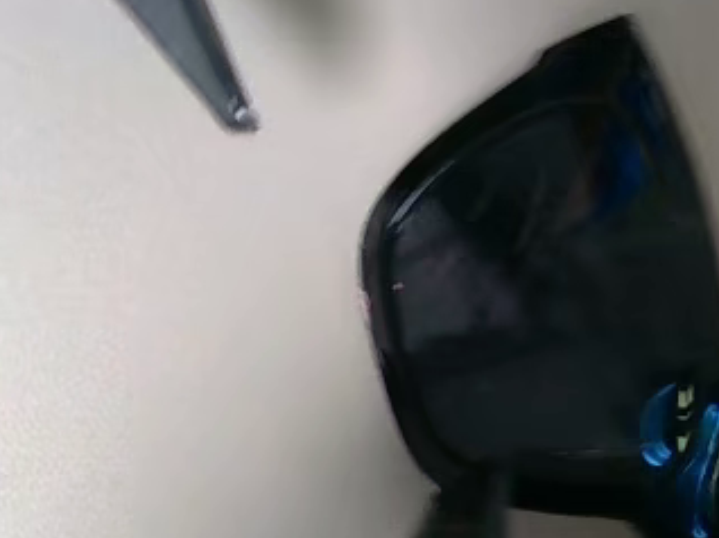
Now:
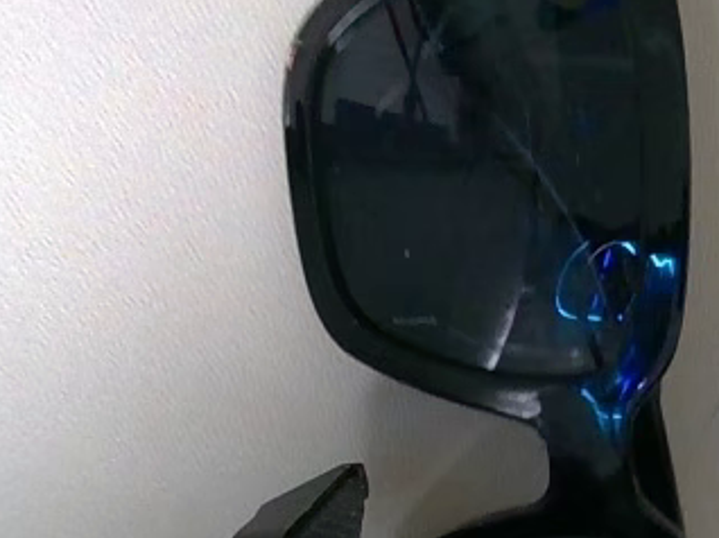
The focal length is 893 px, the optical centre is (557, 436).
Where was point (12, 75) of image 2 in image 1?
[77, 340]
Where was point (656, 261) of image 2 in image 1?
moved
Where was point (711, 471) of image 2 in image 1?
out of view
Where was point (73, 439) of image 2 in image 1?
out of view
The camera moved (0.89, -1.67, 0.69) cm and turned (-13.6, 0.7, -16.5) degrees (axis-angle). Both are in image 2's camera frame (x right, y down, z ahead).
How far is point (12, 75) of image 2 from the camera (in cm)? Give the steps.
In image 1: (77, 340)
Lens distortion: too large to triangulate
Estimated depth: about 11.2 cm
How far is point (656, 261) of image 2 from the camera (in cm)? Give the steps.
In image 1: it moved, so can't triangulate
Estimated depth: about 11.9 cm
